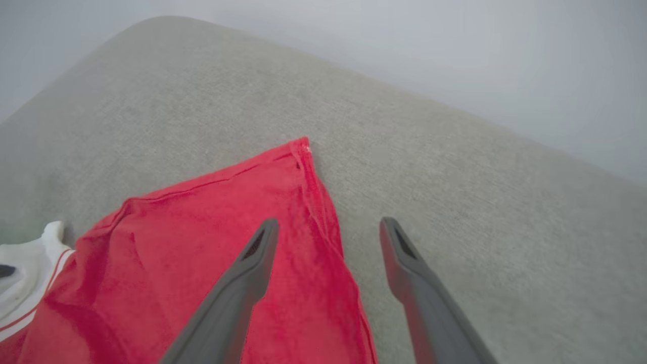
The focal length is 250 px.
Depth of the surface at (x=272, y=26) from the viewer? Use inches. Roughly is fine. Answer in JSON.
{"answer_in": 19}
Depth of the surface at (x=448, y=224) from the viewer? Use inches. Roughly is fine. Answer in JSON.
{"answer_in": 8}
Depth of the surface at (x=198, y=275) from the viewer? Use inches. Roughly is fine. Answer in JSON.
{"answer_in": 7}
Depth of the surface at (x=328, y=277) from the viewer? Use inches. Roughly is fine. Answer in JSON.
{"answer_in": 7}
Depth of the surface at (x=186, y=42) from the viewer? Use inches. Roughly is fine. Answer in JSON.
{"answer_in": 16}
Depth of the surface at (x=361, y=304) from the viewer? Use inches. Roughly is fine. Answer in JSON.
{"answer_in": 7}
